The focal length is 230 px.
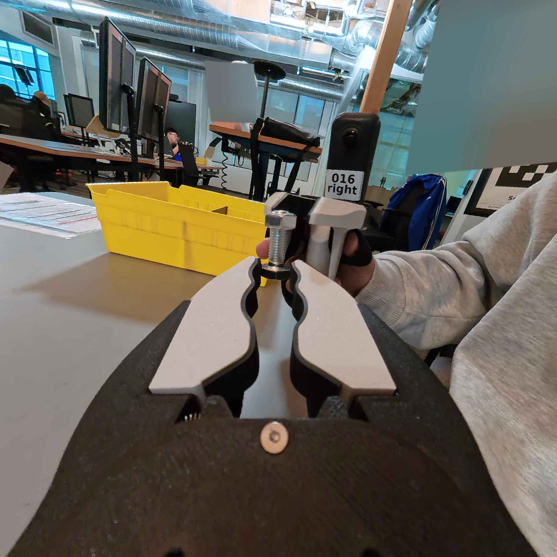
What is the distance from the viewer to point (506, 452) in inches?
7.20

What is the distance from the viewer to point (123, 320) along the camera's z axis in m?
0.247

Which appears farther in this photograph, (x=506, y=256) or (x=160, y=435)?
(x=506, y=256)

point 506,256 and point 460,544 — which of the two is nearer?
point 460,544

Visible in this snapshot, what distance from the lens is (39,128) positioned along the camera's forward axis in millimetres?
2549

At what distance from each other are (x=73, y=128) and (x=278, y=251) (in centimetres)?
465.4

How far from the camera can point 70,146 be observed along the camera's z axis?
2.184 m

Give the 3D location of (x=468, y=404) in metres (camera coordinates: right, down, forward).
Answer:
(0.172, 0.114, 0.211)

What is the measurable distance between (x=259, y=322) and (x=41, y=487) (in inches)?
7.99

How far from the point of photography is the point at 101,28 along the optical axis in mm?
728

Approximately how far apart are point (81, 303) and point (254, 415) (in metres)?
0.229

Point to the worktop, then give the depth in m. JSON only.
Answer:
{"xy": [60, 316], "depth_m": 0.235}

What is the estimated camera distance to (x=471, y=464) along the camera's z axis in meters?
0.049

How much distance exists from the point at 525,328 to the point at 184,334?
288mm

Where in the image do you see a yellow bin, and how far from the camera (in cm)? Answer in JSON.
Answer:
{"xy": [180, 229], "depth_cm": 34.2}

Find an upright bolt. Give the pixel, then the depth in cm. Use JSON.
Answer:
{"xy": [278, 238], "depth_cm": 12.7}

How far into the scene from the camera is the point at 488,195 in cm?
71.4

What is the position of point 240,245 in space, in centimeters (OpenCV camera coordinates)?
(-5.6, -4.8, 34.4)

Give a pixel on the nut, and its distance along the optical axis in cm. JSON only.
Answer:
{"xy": [276, 270], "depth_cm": 13.1}

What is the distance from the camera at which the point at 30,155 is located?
1.854 meters

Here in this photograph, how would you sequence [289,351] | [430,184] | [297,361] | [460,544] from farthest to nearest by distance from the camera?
[430,184] > [289,351] > [297,361] > [460,544]
